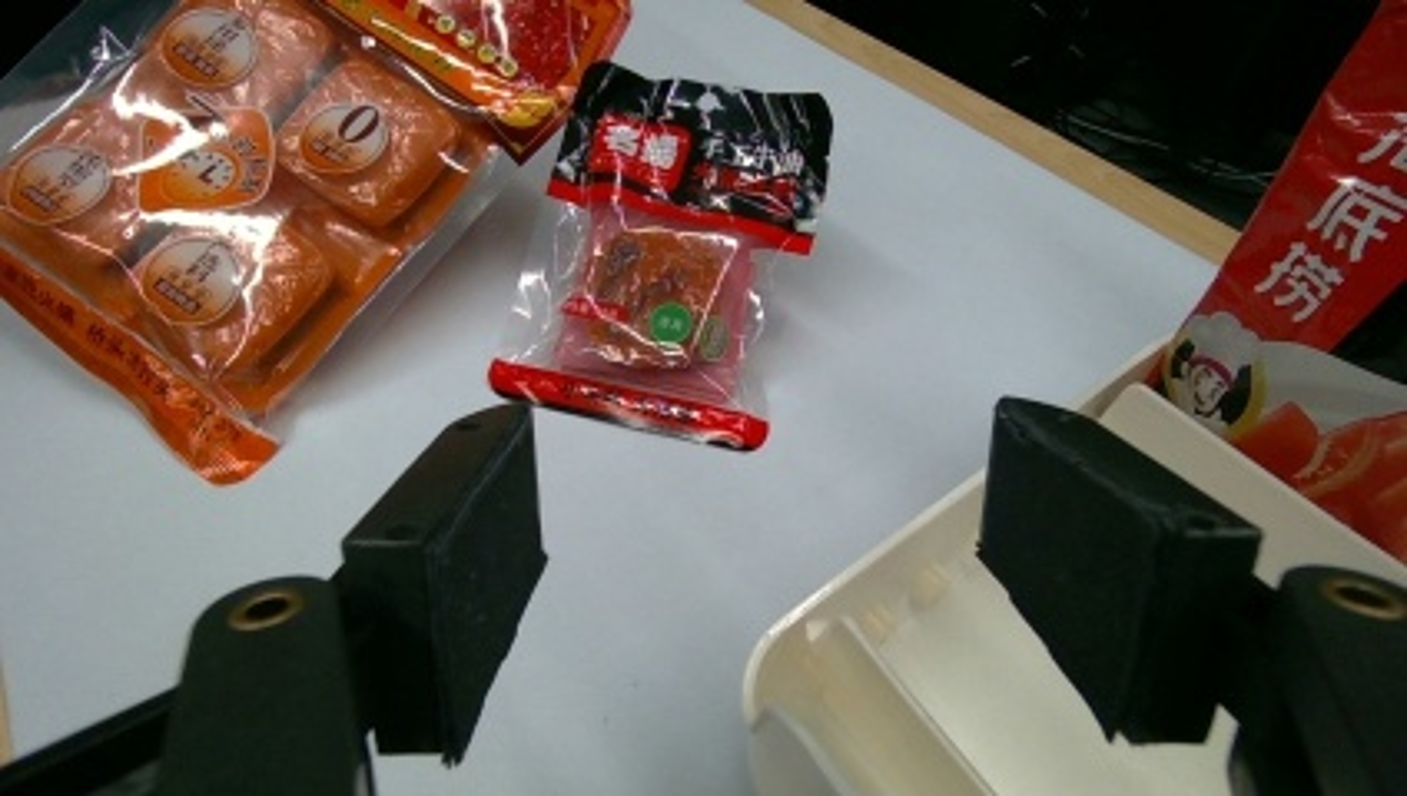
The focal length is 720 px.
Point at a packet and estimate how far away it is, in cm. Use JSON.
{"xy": [685, 184], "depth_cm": 30.4}
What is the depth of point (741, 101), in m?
0.303
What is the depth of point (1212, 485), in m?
0.221
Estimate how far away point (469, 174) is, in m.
0.293
